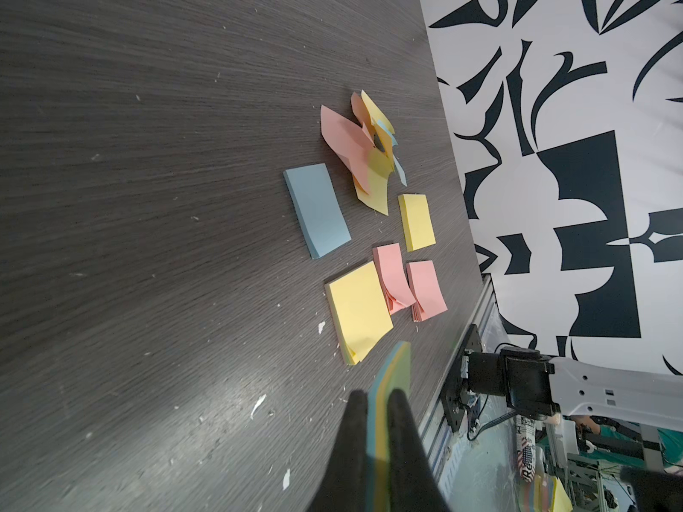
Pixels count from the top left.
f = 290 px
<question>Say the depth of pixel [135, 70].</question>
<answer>17.7 cm</answer>
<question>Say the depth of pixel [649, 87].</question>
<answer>45.4 cm</answer>
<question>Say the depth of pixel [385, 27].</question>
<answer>43.1 cm</answer>
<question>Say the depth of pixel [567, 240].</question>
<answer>60.2 cm</answer>
